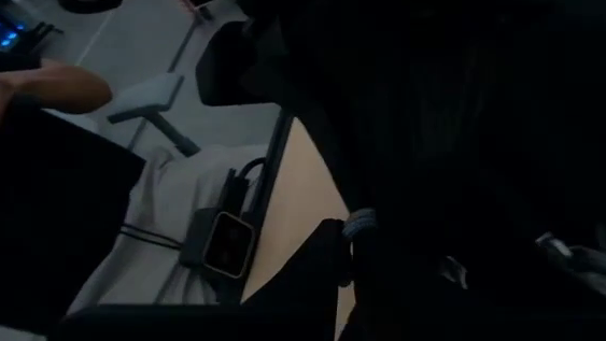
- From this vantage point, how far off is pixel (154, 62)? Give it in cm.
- Pixel (154, 62) sits about 246.8cm away.
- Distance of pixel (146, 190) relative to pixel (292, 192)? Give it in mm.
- Roughly 530mm.
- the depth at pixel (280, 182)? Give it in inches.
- The depth is 12.5in.
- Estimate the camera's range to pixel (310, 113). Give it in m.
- About 0.111m.
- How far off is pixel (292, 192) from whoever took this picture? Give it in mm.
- Its depth is about 307mm.
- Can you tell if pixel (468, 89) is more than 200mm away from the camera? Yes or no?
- No.
